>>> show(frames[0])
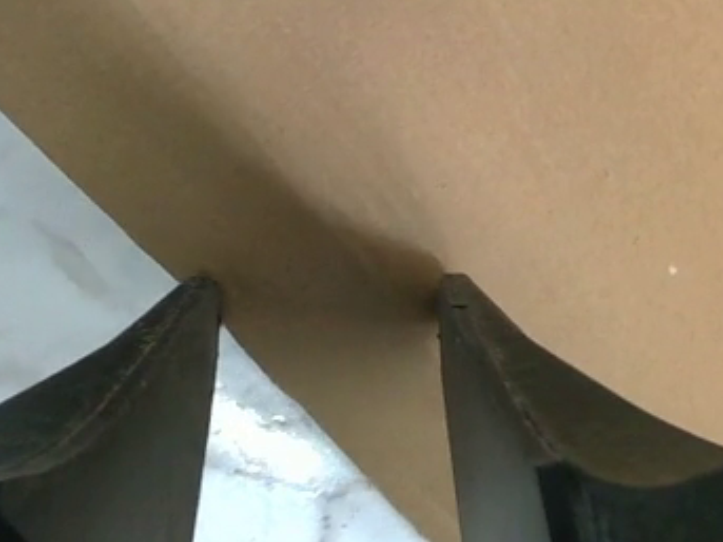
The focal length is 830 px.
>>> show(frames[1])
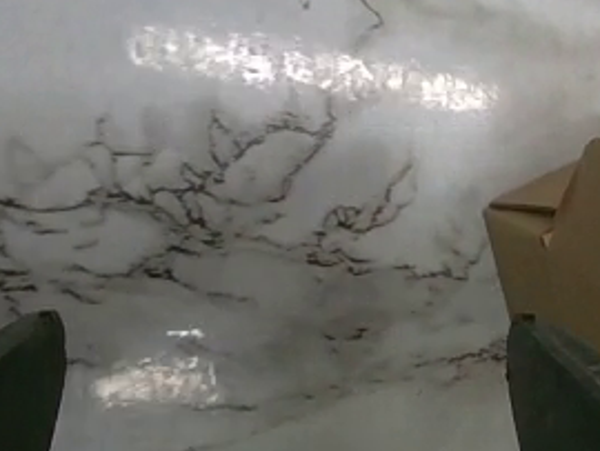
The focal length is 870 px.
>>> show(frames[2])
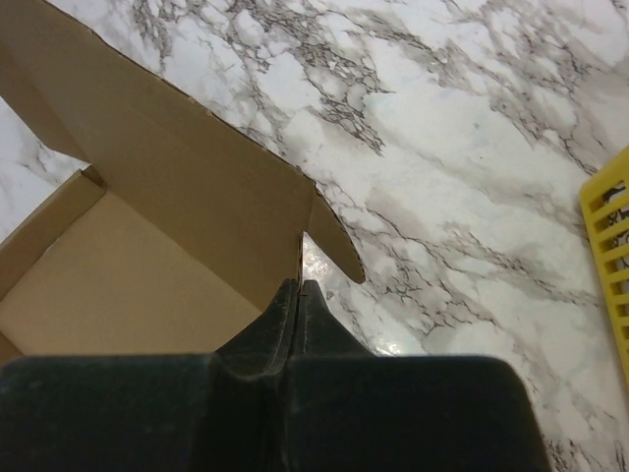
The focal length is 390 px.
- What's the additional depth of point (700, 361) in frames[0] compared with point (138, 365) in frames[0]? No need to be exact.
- by 0.08 meters
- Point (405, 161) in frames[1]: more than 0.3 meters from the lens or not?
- No
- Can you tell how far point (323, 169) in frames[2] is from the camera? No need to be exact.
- It's about 0.31 meters away.
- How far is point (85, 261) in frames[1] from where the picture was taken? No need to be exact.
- Maybe 0.18 meters.
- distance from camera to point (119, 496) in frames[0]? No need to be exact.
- Looks like 0.09 meters.
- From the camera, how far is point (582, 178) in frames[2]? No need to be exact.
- Estimated at 0.30 meters.
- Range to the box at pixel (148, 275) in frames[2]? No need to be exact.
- It's about 0.28 meters away.
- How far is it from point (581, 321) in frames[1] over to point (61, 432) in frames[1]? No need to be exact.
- The distance is about 0.12 meters.
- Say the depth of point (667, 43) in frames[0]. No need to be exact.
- Estimated at 0.16 meters.
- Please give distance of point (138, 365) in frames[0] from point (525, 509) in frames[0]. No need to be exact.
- approx 0.05 meters
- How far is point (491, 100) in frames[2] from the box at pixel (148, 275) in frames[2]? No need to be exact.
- About 0.30 meters apart.
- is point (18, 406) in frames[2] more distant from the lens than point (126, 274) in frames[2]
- No
